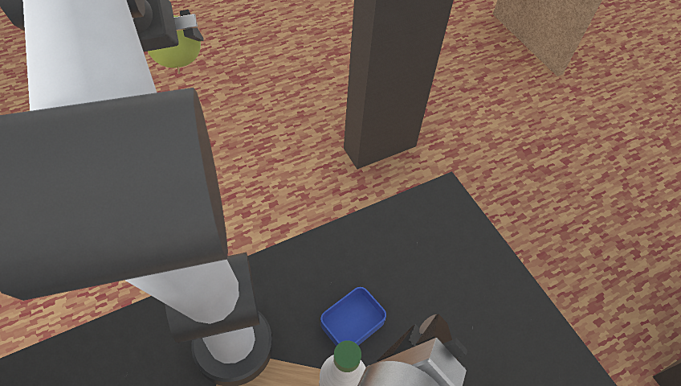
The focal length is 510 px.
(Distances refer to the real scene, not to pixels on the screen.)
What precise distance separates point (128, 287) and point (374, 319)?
128.8 cm

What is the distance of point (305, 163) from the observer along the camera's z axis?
7.061 ft

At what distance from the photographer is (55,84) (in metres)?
0.264

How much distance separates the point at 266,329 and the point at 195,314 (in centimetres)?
28.9

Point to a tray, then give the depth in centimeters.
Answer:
[353,318], 81.4 centimeters

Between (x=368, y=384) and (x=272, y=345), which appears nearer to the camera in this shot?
(x=368, y=384)

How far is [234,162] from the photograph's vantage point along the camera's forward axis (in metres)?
2.141

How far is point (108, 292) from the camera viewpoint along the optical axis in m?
1.795

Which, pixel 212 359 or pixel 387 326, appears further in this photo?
pixel 387 326

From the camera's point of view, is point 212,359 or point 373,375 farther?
point 212,359

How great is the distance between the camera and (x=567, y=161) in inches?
87.33

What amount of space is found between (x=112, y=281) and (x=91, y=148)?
7.0 centimetres

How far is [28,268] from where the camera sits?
220 millimetres

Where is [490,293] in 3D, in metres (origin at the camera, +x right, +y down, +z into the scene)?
(0.251, 0.167, 0.851)

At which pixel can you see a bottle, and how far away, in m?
(343, 366), 0.545 m

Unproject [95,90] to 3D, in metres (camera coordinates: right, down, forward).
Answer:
(-0.124, -0.052, 0.257)

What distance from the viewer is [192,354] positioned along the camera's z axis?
0.743 metres

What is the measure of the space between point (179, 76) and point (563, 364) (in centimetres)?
212.9

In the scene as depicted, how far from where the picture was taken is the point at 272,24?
2.657 metres
